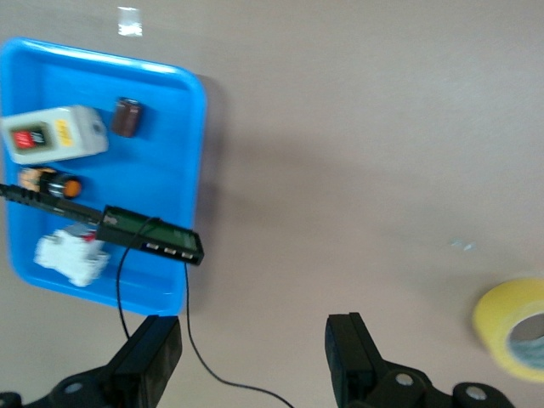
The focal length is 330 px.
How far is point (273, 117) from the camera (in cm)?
39.1
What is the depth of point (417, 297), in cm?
42.7
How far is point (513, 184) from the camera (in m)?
0.370
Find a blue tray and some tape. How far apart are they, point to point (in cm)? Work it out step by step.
Blue tray: at (197, 110), depth: about 37.1 cm
Tape: at (501, 318), depth: about 37.4 cm
Gap in the image plane: about 42.0 cm
Depth gap = 37.4 - 37.1 = 0.3 cm
Straight-line distance = sqrt(gap in the image plane^2 + depth gap^2) = sqrt(42.0^2 + 0.3^2) = 42.0 cm
